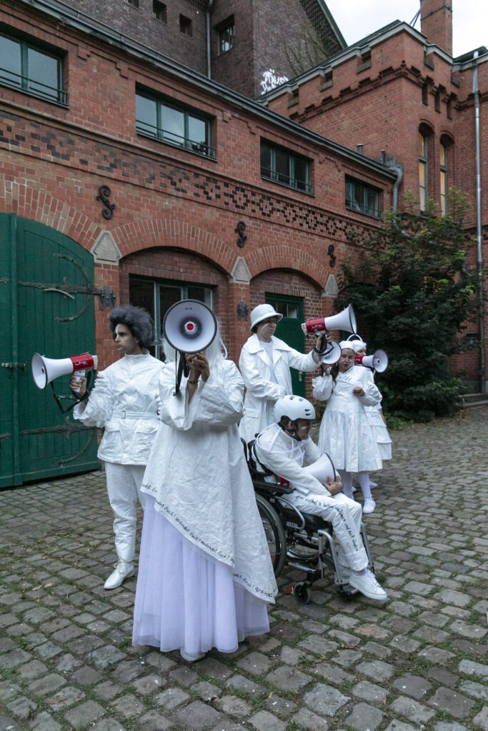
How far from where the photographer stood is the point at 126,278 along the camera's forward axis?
7762 millimetres

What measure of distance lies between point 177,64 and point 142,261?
3.34 metres

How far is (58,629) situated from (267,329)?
2.93 metres

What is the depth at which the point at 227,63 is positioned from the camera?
19.0 m

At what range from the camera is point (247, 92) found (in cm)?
1816

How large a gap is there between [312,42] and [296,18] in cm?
107

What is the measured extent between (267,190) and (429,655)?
8928 mm

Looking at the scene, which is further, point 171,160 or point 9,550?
point 171,160

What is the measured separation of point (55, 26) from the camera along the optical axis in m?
6.94

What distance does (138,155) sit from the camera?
7.83m

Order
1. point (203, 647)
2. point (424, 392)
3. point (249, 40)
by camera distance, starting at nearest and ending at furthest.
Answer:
1. point (203, 647)
2. point (424, 392)
3. point (249, 40)

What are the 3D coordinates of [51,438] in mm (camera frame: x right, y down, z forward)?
(-2543, 966, 6711)

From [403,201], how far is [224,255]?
23.1ft

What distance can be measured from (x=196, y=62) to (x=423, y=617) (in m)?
20.8

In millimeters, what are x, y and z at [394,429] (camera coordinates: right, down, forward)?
(3318, 1407, 11203)

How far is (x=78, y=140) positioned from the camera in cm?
711

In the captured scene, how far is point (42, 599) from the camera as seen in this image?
139 inches

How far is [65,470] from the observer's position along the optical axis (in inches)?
271

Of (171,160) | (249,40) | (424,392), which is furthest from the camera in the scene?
(249,40)

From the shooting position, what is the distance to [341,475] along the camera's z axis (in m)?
5.39

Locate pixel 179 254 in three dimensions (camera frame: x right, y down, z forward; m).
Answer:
(-1.08, -1.87, 8.59)

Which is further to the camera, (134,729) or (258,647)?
(258,647)

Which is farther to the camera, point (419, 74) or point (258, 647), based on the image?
point (419, 74)
